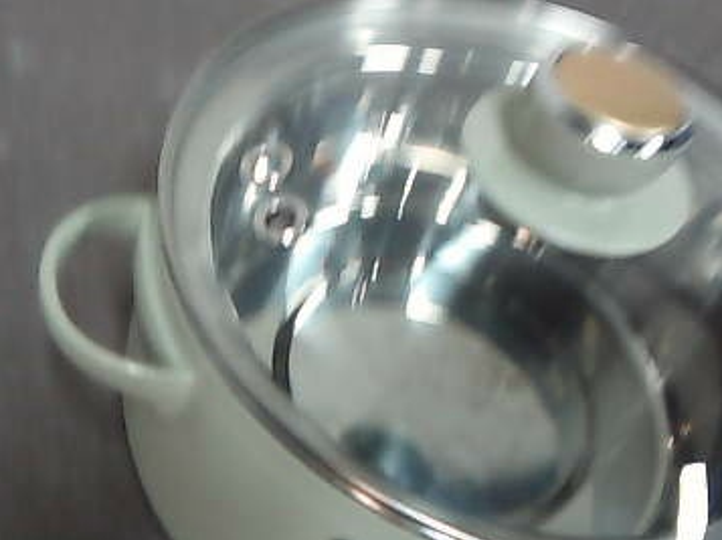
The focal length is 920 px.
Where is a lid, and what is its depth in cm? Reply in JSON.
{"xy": [514, 284], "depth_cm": 39.6}
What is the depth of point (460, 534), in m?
0.23
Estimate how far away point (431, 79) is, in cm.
35.5
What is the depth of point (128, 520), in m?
0.37
